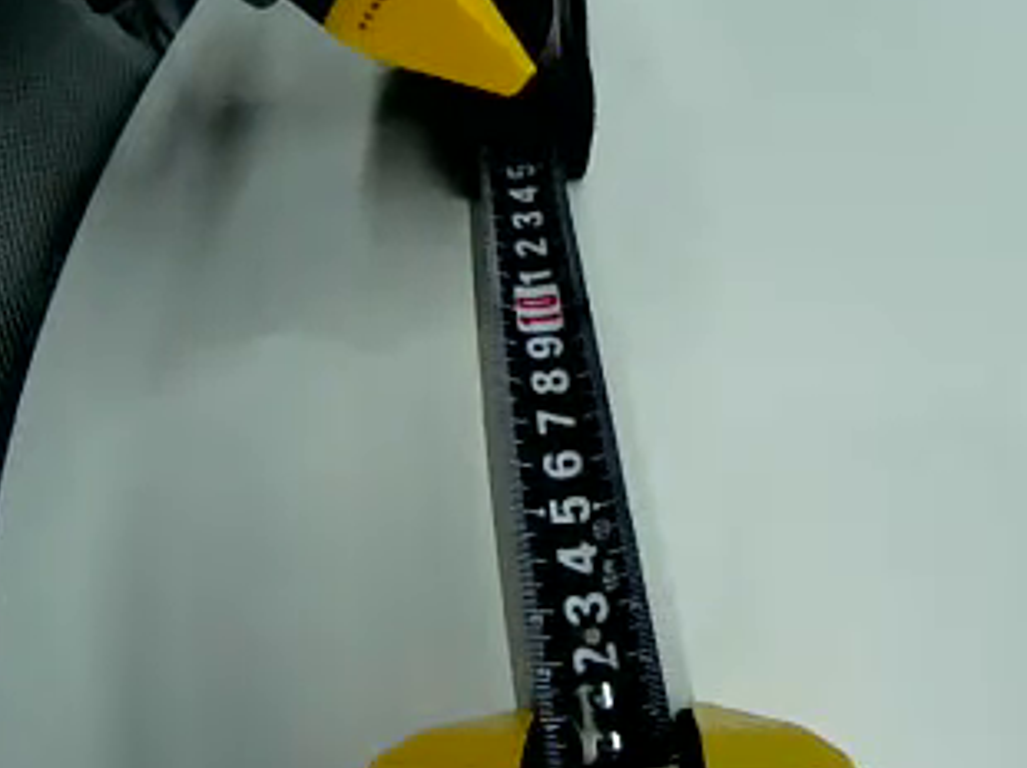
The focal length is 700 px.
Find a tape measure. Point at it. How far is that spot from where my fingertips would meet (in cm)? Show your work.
Where the fingertips would meet: at (612, 703), depth ≈ 12.5 cm
Tape measure: at (574, 577), depth ≈ 12.8 cm
Ahead = object depth - fingertip depth = 12.8 - 12.5 = 0.3 cm
Right of the fingertips ≈ -0.7 cm
Down from the fingertips ≈ -2.5 cm
Distance = √(ahead² + right² + down²) = √(0.3² + (-0.7)² + (-2.5)²) = 2.6 cm
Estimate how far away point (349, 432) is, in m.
0.159
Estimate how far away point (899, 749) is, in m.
0.119
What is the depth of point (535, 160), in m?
0.181
